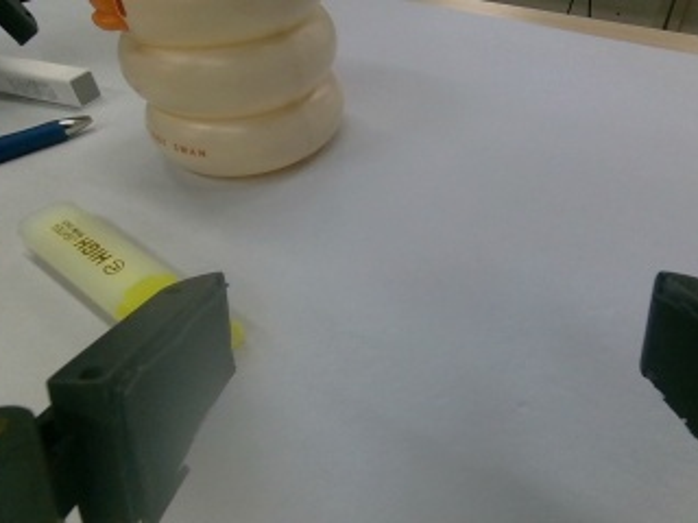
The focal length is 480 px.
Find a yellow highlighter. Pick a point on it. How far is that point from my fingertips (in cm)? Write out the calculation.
Where the fingertips would meet: pixel (431, 288), depth ≈ 11.2 cm
Yellow highlighter: pixel (73, 238), depth ≈ 18.7 cm
Ahead = object depth − fingertip depth = 18.7 − 11.2 = 7.5 cm
Right of the fingertips ≈ -13.6 cm
Down from the fingertips ≈ -1.5 cm
Total distance = √(ahead² + right² + down²) = √(7.5² + (-13.6)² + (-1.5)²) = 15.6 cm
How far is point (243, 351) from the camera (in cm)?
16.3
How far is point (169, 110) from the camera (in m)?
0.210
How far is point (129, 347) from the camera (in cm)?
6.8
